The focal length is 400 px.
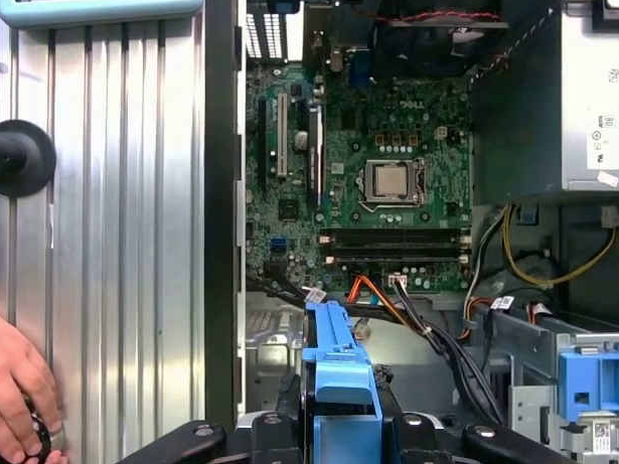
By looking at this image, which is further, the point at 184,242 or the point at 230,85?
the point at 184,242

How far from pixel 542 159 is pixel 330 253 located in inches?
8.09

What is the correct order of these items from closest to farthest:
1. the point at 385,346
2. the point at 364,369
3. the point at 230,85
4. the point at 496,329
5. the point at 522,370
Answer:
the point at 364,369, the point at 230,85, the point at 522,370, the point at 496,329, the point at 385,346

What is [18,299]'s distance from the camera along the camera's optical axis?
429mm

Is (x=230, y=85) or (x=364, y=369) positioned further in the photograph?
(x=230, y=85)

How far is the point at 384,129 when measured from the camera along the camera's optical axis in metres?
0.428

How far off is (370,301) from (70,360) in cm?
33.1

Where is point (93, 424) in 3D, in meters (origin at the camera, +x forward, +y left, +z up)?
(0.431, 0.238, -0.211)

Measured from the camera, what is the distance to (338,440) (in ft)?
0.401

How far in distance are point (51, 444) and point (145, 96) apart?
0.385 metres

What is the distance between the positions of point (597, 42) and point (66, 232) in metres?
0.519

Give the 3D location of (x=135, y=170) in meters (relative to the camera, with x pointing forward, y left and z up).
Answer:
(0.437, 0.191, 0.067)

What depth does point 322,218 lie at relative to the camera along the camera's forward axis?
42.2 centimetres

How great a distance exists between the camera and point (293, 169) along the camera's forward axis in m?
0.422

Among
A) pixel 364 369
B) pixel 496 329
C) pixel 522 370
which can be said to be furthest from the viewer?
pixel 496 329

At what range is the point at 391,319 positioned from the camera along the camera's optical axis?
1.227 feet

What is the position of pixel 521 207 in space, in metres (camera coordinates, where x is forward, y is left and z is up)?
(0.441, -0.237, 0.027)

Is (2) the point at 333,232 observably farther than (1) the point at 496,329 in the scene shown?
Yes

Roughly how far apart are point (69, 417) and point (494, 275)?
49.2cm

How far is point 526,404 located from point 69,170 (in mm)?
486

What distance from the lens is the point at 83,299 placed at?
1.422 ft

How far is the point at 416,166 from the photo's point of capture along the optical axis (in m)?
0.427

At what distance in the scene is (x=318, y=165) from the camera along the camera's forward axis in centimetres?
35.5
